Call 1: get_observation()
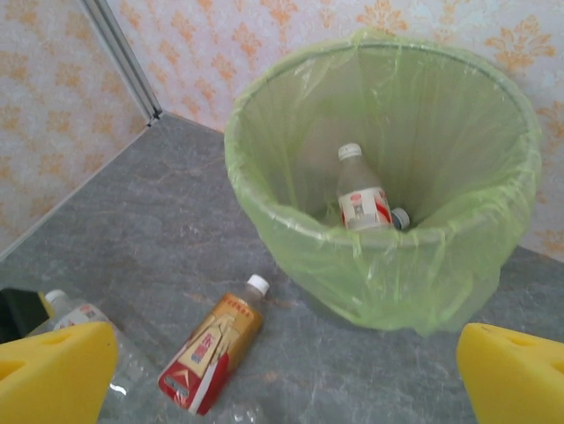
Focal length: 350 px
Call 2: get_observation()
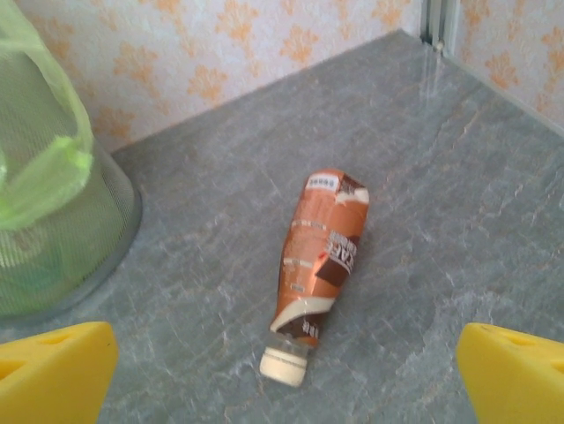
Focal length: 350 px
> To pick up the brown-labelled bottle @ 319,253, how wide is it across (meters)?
0.049 m or so.
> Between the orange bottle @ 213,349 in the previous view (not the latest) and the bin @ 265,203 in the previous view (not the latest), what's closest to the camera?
The bin is closest.
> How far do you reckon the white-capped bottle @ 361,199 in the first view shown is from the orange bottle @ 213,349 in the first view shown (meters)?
Around 0.264 m.
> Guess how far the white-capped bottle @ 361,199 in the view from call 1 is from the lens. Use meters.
About 0.444 m from the camera.
